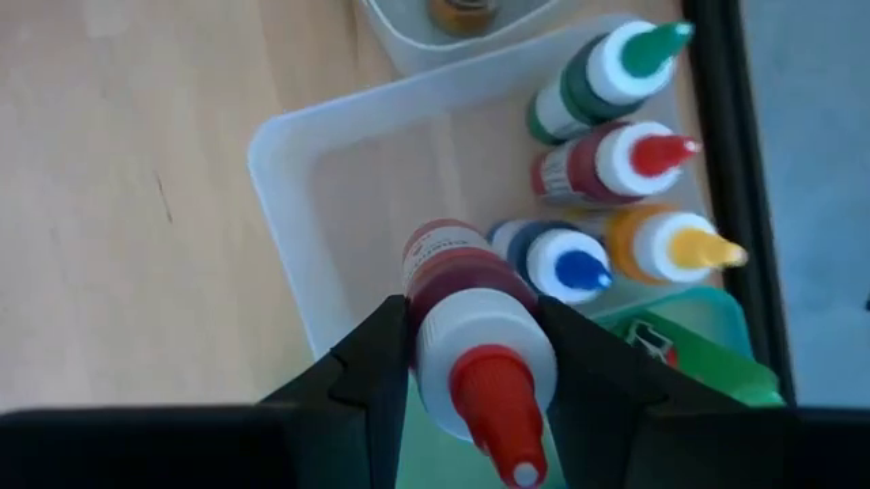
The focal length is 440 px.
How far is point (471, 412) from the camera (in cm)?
7.0
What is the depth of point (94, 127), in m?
0.244
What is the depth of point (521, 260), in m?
0.181
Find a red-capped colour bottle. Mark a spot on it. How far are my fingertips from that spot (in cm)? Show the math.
Where the fingertips would meet: pixel (476, 318), depth ≈ 10.9 cm
Red-capped colour bottle: pixel (484, 360), depth ≈ 7.6 cm
Forward = object depth − fingertip depth = 7.6 − 10.9 = -3.3 cm
Right of the fingertips ≈ -0.2 cm
Down from the fingertips ≈ 0.2 cm
Total distance = √(forward² + right² + down²) = √((-3.3)² + (-0.2)² + 0.2²) = 3.3 cm
